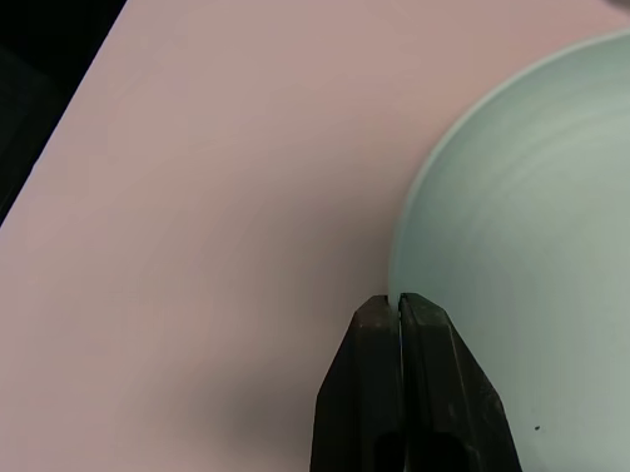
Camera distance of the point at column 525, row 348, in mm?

Approximately 118 mm.

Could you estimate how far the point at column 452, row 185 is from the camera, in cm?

Approximately 12.8 cm.

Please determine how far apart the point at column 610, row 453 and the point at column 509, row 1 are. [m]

Approximately 0.136 m.

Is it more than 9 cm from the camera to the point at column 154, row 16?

Yes.

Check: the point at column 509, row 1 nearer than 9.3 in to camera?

Yes.

